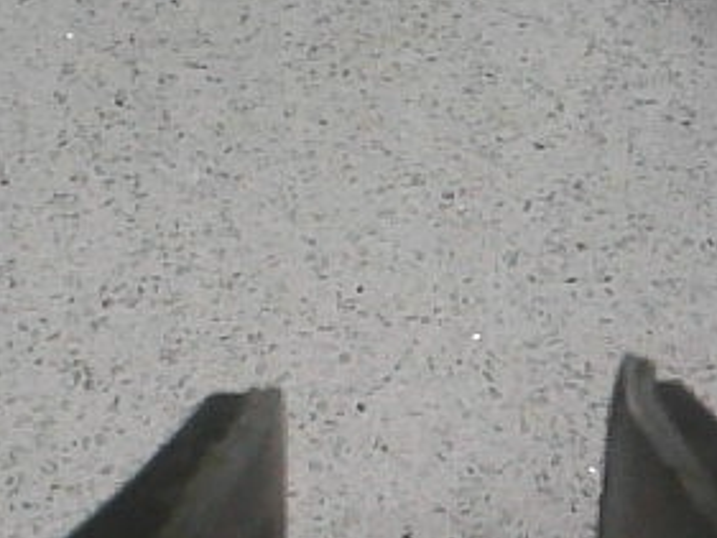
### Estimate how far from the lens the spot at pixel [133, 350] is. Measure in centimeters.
About 31.0 cm.

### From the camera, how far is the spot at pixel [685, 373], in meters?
0.313 m or so.

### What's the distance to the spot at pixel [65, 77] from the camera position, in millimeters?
352 mm.

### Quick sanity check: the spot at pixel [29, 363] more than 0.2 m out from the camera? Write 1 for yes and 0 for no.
1

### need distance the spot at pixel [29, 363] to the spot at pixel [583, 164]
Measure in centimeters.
15.4 cm or so.

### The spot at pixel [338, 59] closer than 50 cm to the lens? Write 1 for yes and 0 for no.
1

